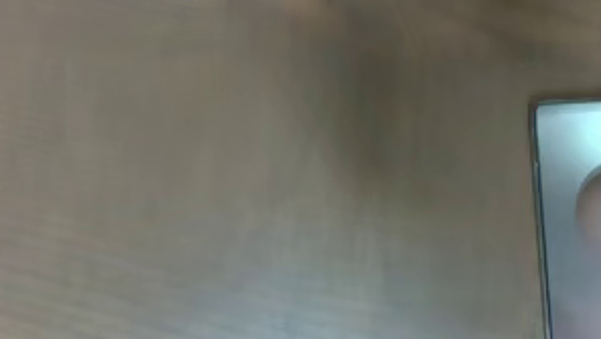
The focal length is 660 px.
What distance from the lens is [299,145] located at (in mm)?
307

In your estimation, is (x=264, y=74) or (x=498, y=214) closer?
(x=498, y=214)

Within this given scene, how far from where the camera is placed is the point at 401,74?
305 millimetres

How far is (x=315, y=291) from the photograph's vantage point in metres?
0.297

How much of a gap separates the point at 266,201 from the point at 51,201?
0.098 meters

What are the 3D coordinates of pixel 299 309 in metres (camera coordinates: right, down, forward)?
(0.001, 0.062, 0.297)

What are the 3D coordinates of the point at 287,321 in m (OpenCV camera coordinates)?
(-0.005, 0.068, 0.297)

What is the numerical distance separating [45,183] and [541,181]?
22.5 centimetres

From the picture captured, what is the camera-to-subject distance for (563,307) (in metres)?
0.273

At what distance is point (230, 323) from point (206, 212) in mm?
51

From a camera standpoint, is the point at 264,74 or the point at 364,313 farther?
the point at 264,74

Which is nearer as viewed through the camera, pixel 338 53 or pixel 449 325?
pixel 449 325

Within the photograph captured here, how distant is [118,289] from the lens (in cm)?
31.0

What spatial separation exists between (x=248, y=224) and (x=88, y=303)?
0.260 ft

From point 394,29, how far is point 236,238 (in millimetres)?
121

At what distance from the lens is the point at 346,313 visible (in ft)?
0.964

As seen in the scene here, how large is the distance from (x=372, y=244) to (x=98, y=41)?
6.33 inches

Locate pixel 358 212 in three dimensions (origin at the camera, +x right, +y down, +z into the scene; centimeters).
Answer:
(2.7, 1.9, 29.9)

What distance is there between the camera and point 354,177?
0.301 meters

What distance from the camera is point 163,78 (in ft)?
1.051

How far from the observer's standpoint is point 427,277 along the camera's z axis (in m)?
0.291
